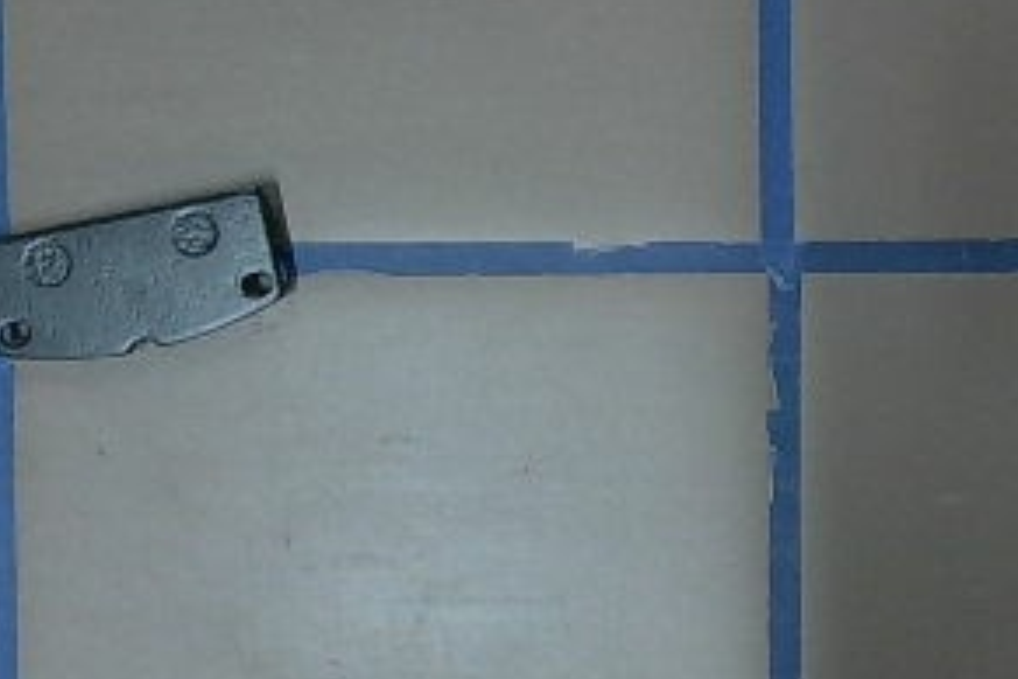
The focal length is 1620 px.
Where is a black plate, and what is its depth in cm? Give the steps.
Position in the image: (134, 278)
Endpoints: (122, 214), (150, 344)
Size in the image = √((150 - 122)² + (344 - 214)²) = 133 px
Physical size ≈ 4.0 cm
Depth = focal length · physical size / size in the image = 1620 · 4.0 / 133 = 48.7 cm
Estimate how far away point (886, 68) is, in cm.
49.0
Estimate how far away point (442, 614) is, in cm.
49.8
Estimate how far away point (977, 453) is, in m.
0.49
